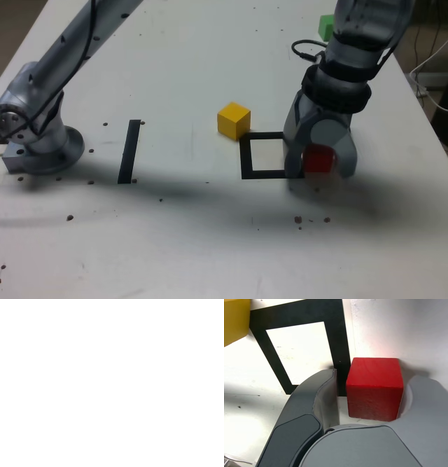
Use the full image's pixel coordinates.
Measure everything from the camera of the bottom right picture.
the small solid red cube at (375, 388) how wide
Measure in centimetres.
approximately 3.9 cm
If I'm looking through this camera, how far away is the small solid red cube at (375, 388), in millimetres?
approximately 95 mm
